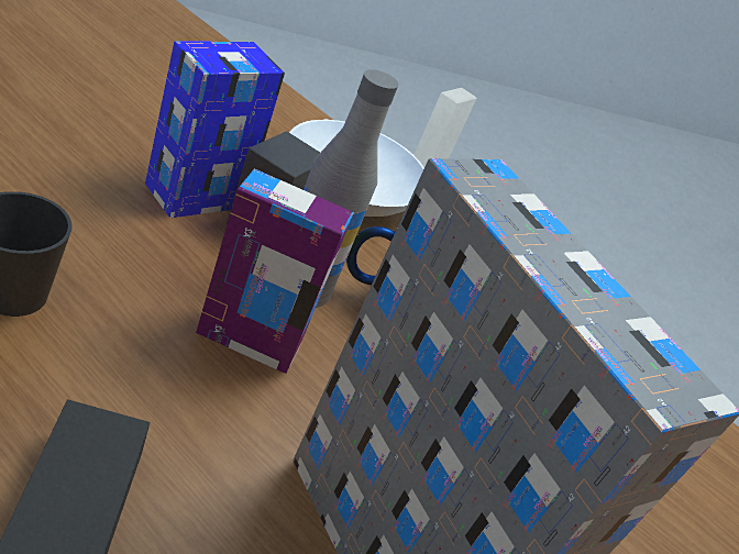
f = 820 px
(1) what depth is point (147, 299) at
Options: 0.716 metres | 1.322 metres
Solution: 0.716 metres
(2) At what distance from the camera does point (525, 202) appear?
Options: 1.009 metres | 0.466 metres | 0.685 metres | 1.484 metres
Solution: 0.466 metres
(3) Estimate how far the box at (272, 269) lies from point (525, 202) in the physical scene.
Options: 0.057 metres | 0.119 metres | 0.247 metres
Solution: 0.247 metres
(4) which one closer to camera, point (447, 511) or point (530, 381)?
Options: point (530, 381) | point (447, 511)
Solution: point (530, 381)
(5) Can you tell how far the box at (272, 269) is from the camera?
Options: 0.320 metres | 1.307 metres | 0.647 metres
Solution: 0.647 metres
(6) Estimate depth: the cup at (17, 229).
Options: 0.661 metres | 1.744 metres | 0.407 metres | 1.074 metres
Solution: 0.661 metres
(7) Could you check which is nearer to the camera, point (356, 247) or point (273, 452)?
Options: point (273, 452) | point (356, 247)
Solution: point (273, 452)
